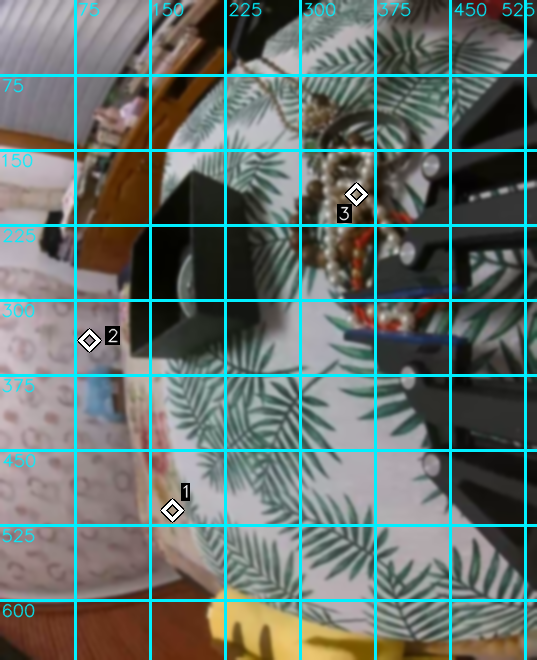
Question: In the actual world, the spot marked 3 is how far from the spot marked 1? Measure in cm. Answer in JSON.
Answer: {"result_cm": 111.8}

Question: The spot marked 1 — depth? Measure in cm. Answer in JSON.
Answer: {"result_cm": 85.9}

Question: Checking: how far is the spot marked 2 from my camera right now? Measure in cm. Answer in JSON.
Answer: {"result_cm": 178.2}

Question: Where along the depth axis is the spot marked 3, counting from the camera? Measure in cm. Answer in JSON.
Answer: {"result_cm": 13.2}

